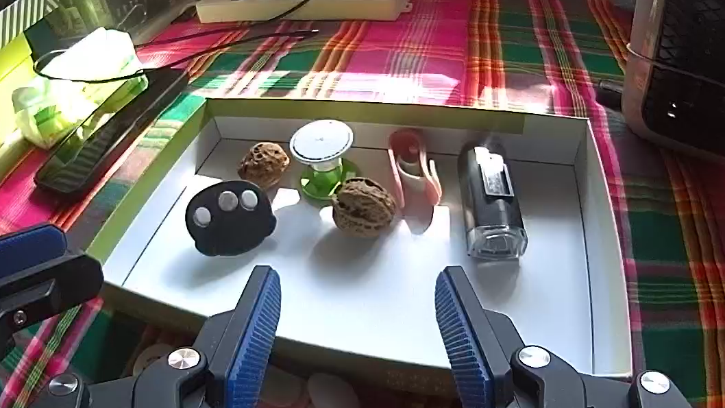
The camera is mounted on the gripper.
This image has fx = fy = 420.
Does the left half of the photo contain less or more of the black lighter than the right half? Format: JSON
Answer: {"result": "less"}
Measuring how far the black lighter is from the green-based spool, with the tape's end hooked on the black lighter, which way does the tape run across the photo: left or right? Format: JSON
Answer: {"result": "left"}
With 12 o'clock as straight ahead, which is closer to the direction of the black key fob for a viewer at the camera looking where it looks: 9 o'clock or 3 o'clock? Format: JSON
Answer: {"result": "9 o'clock"}
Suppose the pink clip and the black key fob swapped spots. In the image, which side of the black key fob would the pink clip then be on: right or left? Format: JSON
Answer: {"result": "left"}
